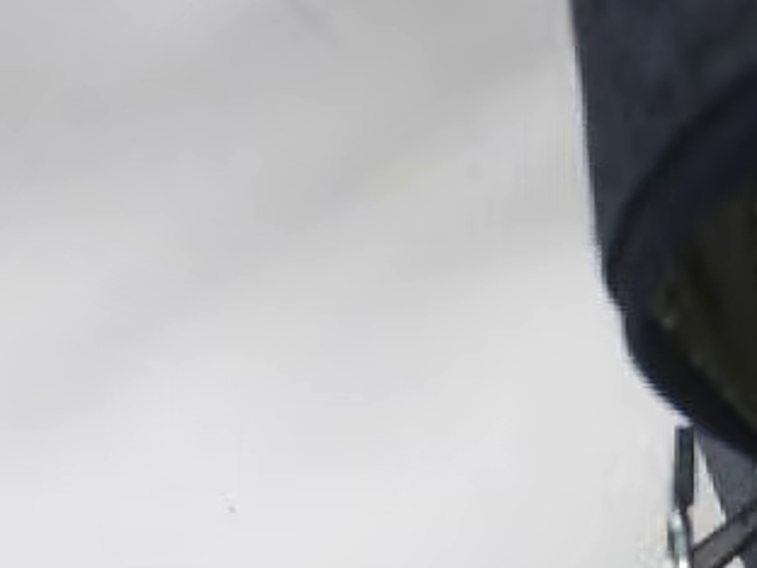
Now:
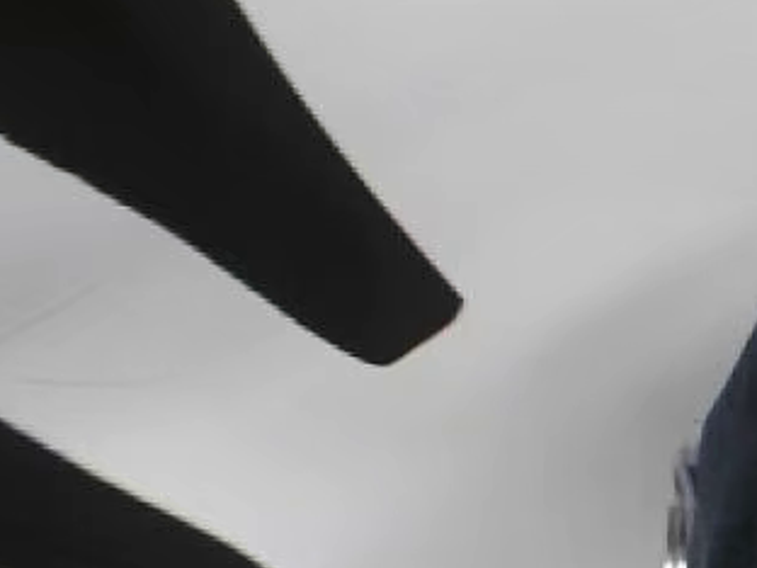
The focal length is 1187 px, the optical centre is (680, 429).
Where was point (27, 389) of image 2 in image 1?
out of view
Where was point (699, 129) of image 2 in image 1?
out of view
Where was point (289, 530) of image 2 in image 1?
[151, 316]
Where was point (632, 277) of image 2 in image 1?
out of view
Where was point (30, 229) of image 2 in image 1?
out of view
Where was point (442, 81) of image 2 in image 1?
out of view
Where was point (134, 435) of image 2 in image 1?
out of view
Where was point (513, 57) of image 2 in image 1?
out of view
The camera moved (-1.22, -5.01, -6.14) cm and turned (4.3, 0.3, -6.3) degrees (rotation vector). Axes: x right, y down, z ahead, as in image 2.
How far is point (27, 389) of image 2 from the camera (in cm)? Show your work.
In image 1: out of view, so can't triangulate
Estimated depth ~ 39.5 cm
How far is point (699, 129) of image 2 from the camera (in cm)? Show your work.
In image 1: out of view, so can't triangulate
Estimated depth ~ 44.8 cm
